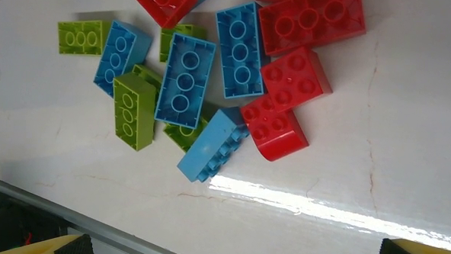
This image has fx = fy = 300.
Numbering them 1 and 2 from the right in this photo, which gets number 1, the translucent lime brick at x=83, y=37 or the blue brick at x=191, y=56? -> The blue brick.
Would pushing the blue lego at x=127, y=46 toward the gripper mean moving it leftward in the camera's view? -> No.
